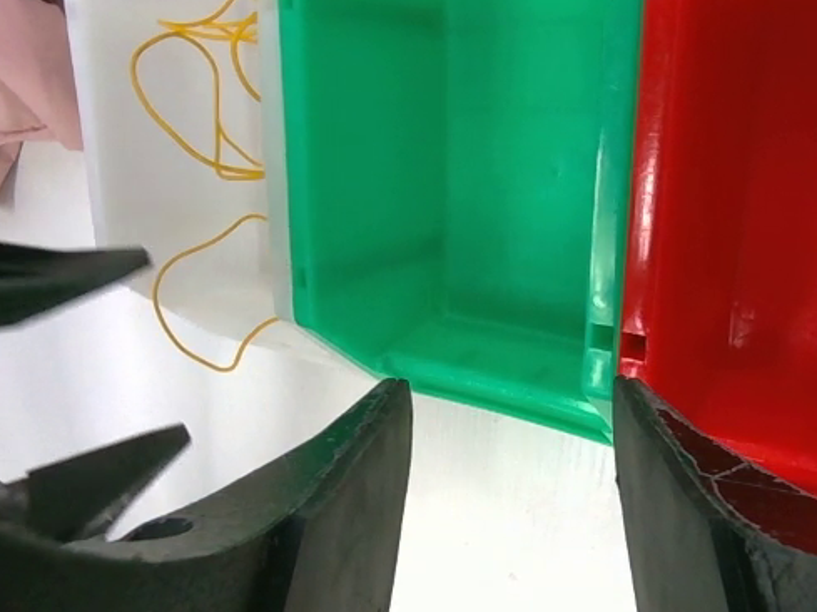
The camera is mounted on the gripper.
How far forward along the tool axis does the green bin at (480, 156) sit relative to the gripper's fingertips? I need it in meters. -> Still 0.149m.
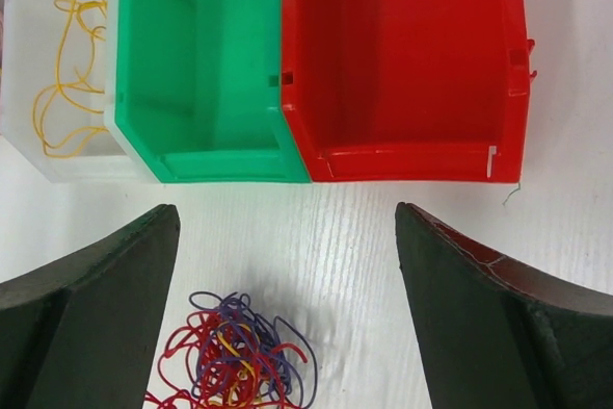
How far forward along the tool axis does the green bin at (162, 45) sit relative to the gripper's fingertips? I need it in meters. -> Still 0.188m.
